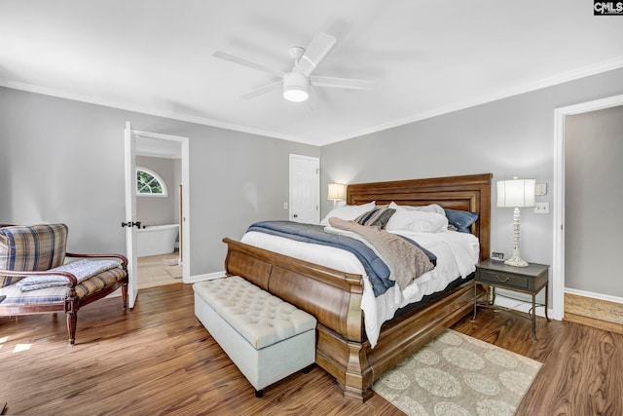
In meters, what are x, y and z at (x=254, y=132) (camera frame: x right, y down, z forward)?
(-0.99, -1.30, 4.55)

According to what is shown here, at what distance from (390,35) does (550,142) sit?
82.1 inches

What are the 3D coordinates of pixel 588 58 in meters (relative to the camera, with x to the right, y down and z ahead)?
(2.48, -1.33, 2.35)

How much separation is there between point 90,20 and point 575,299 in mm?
5576

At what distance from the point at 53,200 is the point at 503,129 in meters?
5.26

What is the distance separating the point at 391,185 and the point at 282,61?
247 cm

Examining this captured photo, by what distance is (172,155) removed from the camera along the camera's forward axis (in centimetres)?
675

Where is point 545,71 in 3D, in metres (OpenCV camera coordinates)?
(2.29, -1.34, 2.58)

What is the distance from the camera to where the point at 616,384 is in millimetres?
1746

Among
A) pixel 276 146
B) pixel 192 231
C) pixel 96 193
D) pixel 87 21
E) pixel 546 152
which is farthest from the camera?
pixel 276 146

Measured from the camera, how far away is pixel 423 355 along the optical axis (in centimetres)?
208

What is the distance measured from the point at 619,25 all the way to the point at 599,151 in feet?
6.47

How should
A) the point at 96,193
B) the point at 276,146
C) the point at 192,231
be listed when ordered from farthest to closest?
1. the point at 276,146
2. the point at 192,231
3. the point at 96,193

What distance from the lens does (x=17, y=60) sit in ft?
7.91

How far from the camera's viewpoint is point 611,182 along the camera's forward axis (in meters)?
3.17

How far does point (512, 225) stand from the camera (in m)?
2.97

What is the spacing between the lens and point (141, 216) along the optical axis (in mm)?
6453

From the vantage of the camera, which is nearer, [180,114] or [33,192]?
[33,192]

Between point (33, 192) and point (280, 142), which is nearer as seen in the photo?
point (33, 192)

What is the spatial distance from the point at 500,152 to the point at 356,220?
184cm

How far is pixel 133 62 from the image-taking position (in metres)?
2.44

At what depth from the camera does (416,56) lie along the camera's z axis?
91.7 inches

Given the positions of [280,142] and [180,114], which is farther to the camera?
[280,142]
